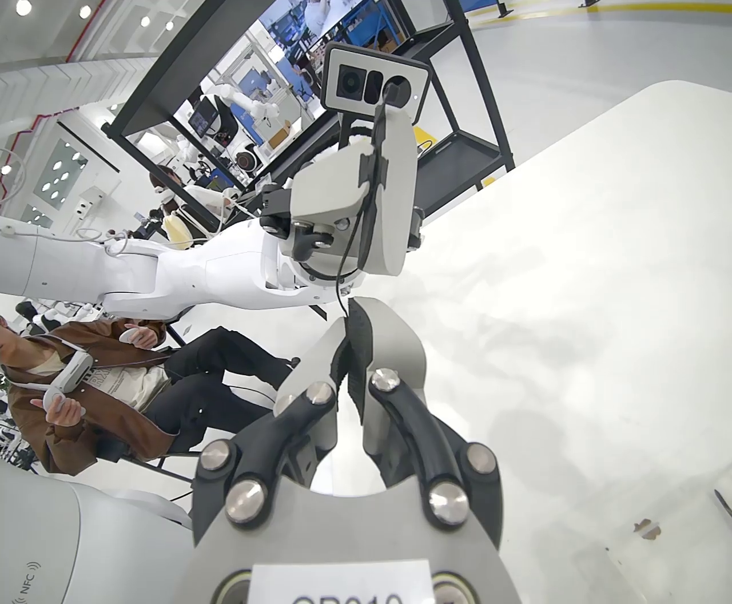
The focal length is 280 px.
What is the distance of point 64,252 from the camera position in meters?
0.316

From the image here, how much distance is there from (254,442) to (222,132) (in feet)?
7.978

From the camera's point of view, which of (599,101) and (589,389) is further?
(599,101)

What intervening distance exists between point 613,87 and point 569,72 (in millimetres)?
401

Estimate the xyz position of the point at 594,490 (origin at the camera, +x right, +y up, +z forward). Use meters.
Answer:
(0.160, -0.127, 0.175)

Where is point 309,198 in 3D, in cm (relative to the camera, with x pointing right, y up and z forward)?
(-2.1, 4.2, 11.0)

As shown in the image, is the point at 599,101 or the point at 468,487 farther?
the point at 599,101

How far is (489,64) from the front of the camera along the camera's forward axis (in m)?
2.123

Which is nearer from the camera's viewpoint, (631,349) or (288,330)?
(631,349)

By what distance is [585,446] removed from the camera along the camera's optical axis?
19.2cm

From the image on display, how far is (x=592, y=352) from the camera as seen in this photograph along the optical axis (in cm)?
22.1

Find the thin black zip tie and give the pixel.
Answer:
(340,277)

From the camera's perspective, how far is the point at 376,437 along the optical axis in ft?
0.275

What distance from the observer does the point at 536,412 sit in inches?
8.77

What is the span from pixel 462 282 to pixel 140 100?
0.785 meters

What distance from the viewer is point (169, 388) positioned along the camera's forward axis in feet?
3.178

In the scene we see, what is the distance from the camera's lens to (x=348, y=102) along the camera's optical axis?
0.167 metres

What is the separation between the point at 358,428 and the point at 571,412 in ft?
0.679
